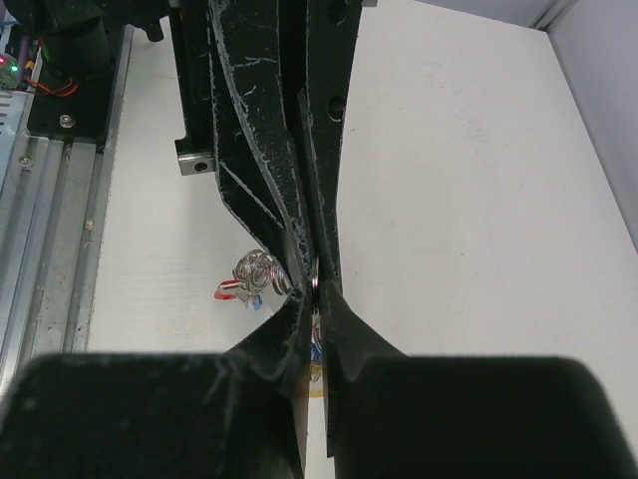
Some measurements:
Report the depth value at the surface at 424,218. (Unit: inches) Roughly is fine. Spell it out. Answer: Nineteen inches
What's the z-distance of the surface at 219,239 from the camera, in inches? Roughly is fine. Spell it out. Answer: Sixteen inches
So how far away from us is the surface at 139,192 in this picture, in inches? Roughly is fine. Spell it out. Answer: Fifteen inches
